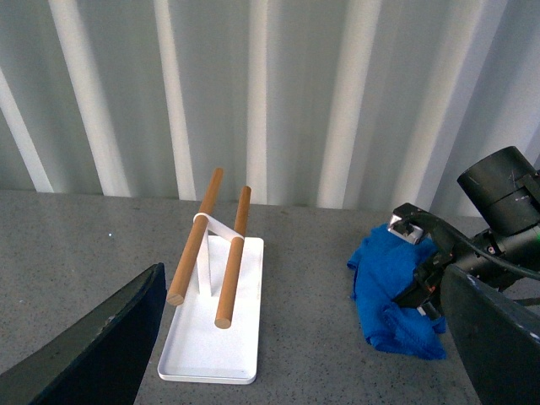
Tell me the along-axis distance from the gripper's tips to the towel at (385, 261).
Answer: 26.6 cm
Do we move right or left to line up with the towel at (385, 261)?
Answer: right
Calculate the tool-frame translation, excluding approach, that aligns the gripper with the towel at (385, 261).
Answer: 14.2 cm right and 21.0 cm down
